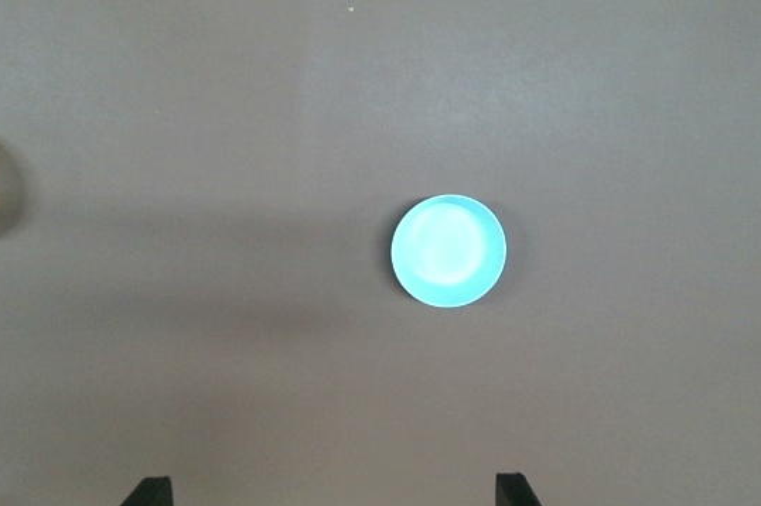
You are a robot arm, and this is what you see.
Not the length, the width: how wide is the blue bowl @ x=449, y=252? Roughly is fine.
I'd put it at 12cm.
